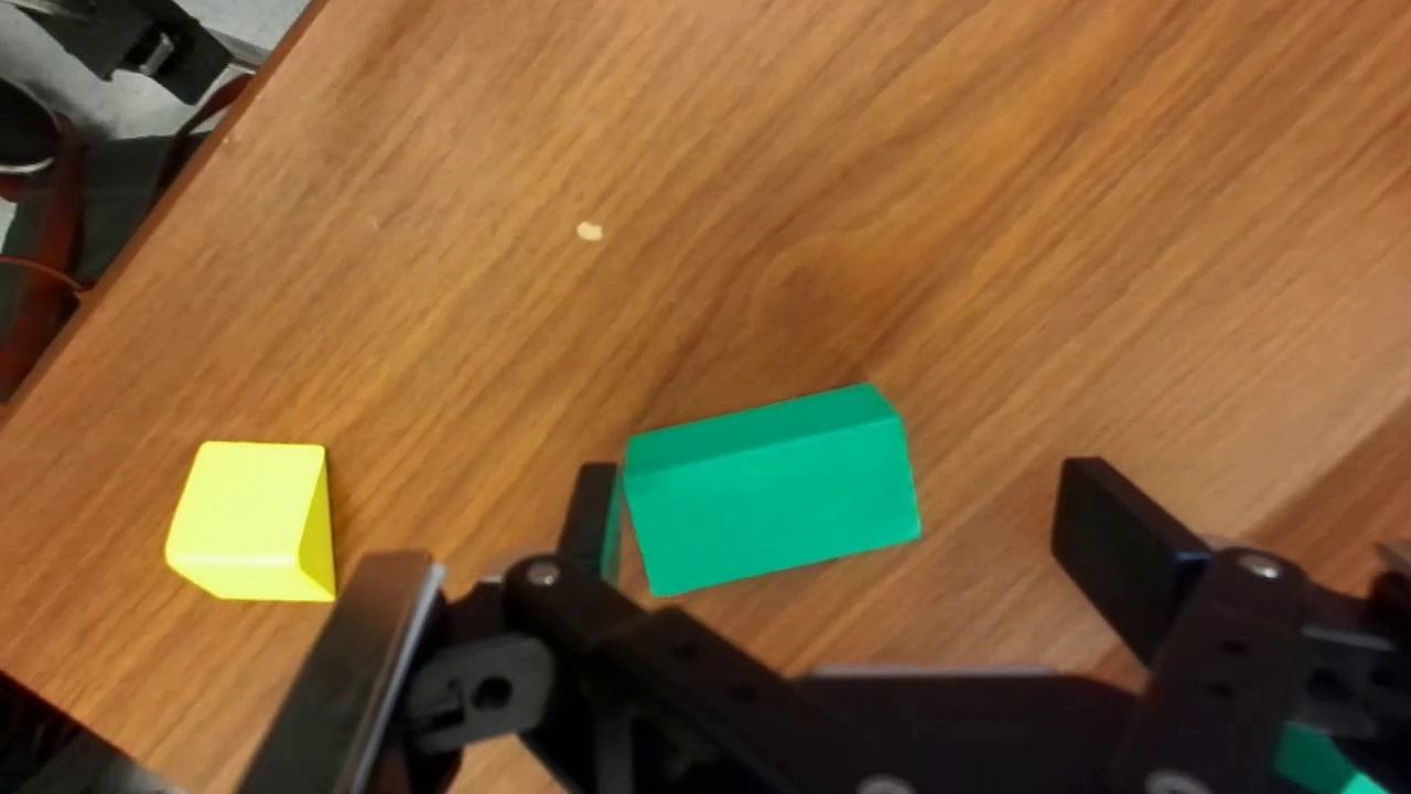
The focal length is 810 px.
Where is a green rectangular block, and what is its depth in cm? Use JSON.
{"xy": [772, 489], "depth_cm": 17.3}
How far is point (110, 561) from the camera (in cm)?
20.5
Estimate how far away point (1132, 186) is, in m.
0.190
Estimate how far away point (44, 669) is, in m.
0.213
